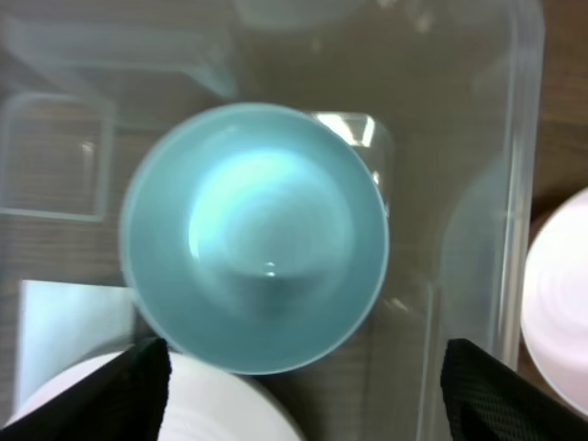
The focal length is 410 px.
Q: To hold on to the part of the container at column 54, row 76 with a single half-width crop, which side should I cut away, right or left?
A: right
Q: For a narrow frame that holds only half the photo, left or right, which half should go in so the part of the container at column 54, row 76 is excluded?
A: right
